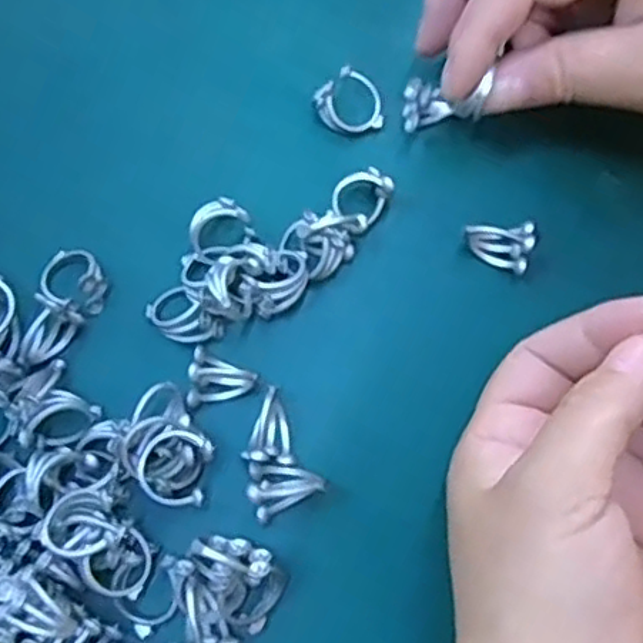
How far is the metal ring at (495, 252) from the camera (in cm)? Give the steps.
Endpoints: (464, 240), (537, 240)
Physical size ≈ 2.5 cm
Size in the image = 537 − 464 = 73 px
Focal length ≈ 820 px
Depth = focal length × physical size / size in the image = 820 × 2.5 / 73 = 28.1 cm
